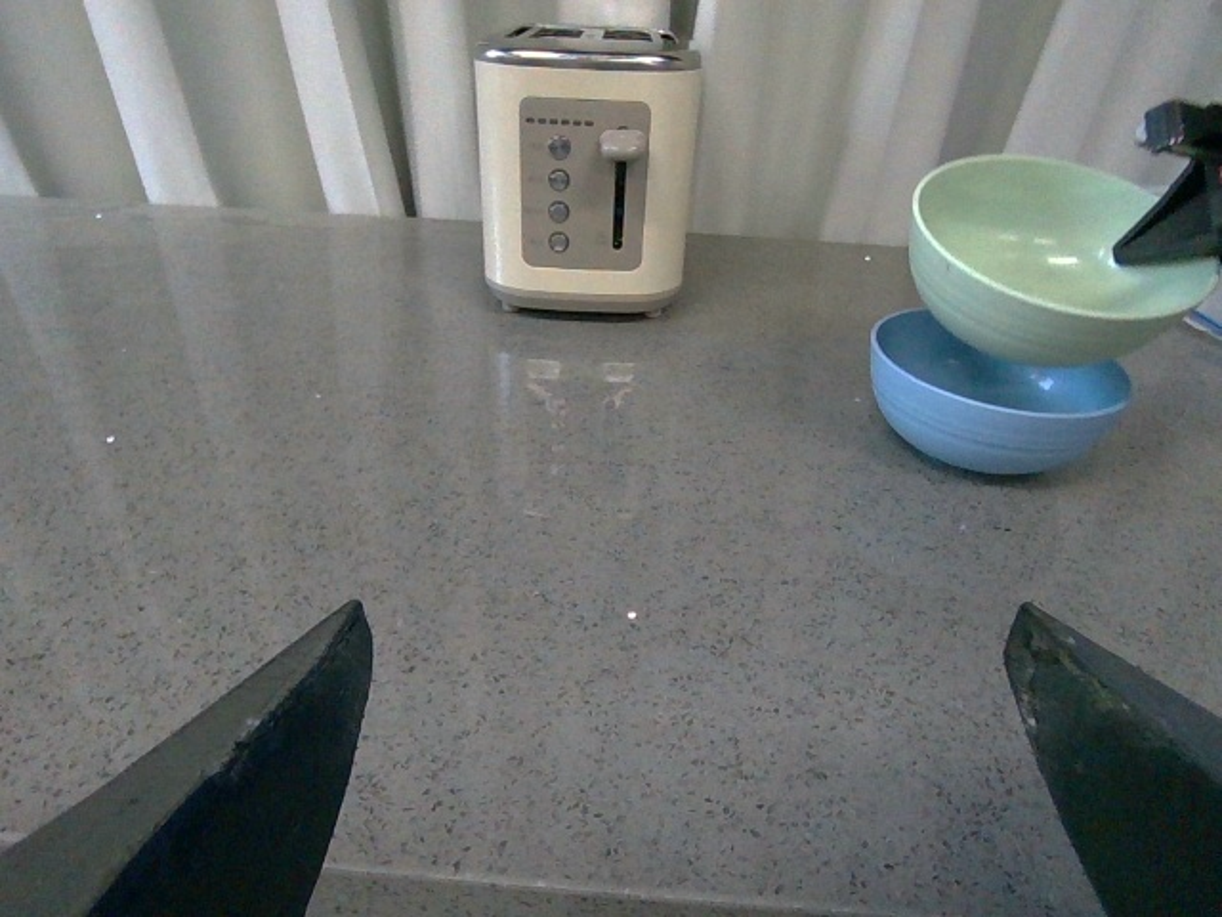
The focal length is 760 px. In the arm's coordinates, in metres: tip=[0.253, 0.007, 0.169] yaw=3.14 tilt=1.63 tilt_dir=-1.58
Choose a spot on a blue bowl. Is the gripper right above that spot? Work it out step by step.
Blue bowl: at (990, 415)
Spot straight below the gripper: below the picture
Offset right in the picture ≈ 0.177 m
Offset up in the picture ≈ 0.253 m
Picture right, in the arm's axes = (cos(yaw), sin(yaw)) = (cos(3.14), sin(3.14)) = (-1.000, 0.002)
Picture up, in the arm's axes = (-sin(yaw), cos(yaw)) = (-0.002, -1.000)
Move = offset right × picture right + offset up × picture up = 0.177 × (-1.000, 0.002) + 0.253 × (-0.002, -1.000) = (-0.178, -0.253) m
Target = tip + move = (0.253, 0.007) + (-0.178, -0.253) = (0.075, -0.246) m
Distance to move = √((-0.178)² + (-0.253)²) = 0.309 m
Lined up (within 0.02 m)? 0.309 ≥ 0.02, so no
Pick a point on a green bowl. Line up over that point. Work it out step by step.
Green bowl: at (1012, 237)
Spot straight below the gripper: below the picture
Offset right in the picture ≈ 0.225 m
Offset up in the picture ≈ 0.365 m
Picture right, in the arm's axes = (cos(yaw), sin(yaw)) = (cos(3.14), sin(3.14)) = (-1.000, 0.002)
Picture up, in the arm's axes = (-sin(yaw), cos(yaw)) = (-0.002, -1.000)
Move = offset right × picture right + offset up × picture up = 0.225 × (-1.000, 0.002) + 0.365 × (-0.002, -1.000) = (-0.226, -0.365) m
Target = tip + move = (0.253, 0.007) + (-0.226, -0.365) = (0.027, -0.358) m
Distance to move = √((-0.226)² + (-0.365)²) = 0.429 m
Lined up before the move (within 0.02 m)? 0.429 ≥ 0.02, so no
